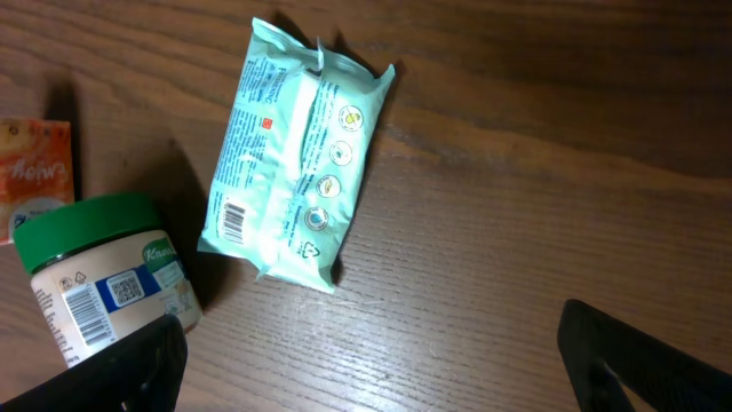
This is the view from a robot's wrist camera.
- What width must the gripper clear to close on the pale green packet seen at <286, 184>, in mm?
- ~75 mm
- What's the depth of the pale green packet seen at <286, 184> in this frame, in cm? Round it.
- ~20 cm
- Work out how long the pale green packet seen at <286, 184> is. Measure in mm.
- ~127 mm
